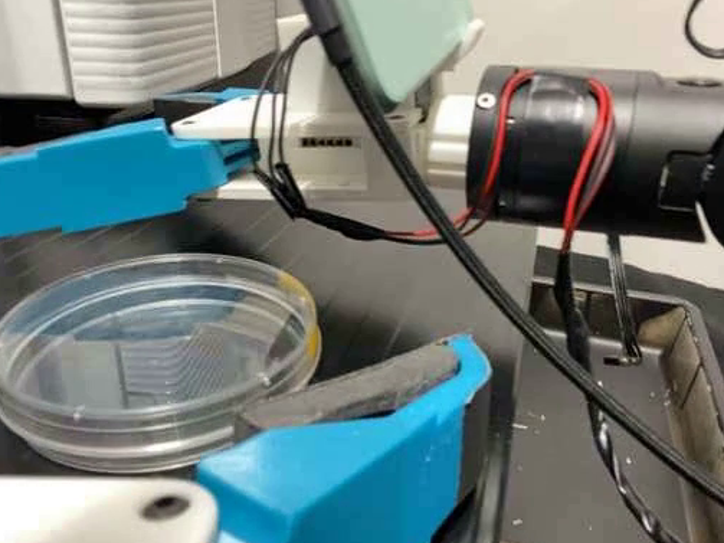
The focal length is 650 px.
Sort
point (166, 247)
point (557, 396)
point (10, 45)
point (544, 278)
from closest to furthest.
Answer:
1. point (166, 247)
2. point (10, 45)
3. point (557, 396)
4. point (544, 278)

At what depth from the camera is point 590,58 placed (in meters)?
0.616

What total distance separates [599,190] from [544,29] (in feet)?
1.546

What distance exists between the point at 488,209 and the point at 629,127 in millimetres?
51

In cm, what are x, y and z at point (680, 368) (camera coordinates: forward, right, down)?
(47.6, 23.5, 7.1)

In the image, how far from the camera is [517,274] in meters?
0.286

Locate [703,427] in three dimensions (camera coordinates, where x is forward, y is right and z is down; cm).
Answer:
(39.7, 21.1, 9.6)

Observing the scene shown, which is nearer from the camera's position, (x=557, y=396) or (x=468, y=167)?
(x=468, y=167)

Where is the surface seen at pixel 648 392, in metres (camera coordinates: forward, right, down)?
(0.477, 0.212, 0.090)

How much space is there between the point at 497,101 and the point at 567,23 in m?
0.462

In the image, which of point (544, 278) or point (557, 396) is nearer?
point (557, 396)

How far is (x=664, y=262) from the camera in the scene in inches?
25.32

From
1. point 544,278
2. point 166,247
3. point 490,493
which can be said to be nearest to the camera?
point 490,493

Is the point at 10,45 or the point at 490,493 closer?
the point at 490,493

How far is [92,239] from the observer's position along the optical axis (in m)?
0.302

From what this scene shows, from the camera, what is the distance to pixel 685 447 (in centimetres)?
41.2

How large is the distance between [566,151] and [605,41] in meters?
0.472

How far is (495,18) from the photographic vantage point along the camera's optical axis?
2.048 ft

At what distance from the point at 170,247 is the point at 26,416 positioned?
0.144 metres

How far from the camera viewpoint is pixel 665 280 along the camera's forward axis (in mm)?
631

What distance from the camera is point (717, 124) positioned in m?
0.191

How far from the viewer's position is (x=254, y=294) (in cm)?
22.8

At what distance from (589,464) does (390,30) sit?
12.74 inches
